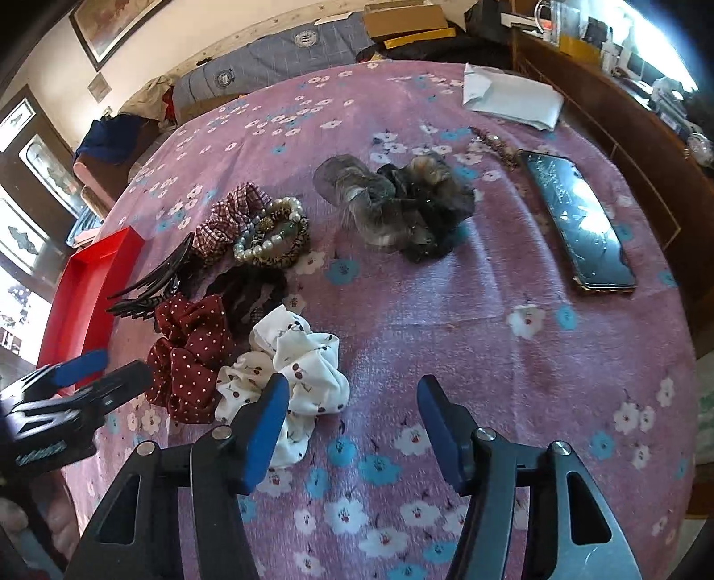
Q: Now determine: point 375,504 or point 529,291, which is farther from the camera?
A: point 529,291
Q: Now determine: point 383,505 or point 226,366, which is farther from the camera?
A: point 226,366
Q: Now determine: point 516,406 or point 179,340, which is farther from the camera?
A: point 179,340
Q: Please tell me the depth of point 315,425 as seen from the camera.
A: 14.8 centimetres
